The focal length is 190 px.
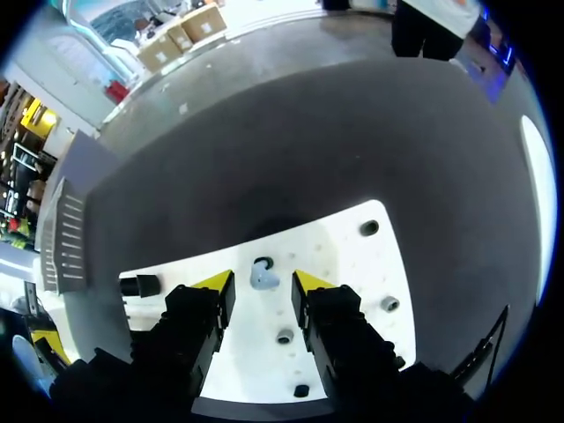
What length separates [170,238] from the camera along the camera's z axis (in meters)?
0.169

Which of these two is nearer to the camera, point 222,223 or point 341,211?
point 341,211

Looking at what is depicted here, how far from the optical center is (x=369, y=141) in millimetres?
145

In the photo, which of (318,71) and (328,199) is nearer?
(328,199)

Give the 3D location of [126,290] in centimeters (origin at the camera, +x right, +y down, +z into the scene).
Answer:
(-15.0, 8.8, 13.5)

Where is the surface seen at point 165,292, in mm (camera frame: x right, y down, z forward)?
(-104, 85, 148)

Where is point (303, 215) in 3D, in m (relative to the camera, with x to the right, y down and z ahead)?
(0.025, 0.008, 0.143)

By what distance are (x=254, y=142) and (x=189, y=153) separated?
3.18 inches

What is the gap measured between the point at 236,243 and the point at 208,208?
0.045 metres

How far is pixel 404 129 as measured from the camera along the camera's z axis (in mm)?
137

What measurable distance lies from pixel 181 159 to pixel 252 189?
103 millimetres

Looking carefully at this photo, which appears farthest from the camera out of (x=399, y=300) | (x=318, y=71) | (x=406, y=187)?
(x=318, y=71)

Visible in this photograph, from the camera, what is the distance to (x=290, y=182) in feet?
0.502

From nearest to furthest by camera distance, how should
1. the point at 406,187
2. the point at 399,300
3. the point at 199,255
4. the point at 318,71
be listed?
1. the point at 399,300
2. the point at 406,187
3. the point at 199,255
4. the point at 318,71

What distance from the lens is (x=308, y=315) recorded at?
0.249 ft

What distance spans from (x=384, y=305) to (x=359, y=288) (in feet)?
0.084

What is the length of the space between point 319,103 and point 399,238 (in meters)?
0.150

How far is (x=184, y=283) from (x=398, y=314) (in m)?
0.179

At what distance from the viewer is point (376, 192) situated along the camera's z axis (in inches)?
5.19

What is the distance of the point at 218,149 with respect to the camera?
18.5cm

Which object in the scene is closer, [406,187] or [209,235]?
[406,187]

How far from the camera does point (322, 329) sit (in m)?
0.063

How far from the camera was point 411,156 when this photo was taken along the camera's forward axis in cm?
13.0
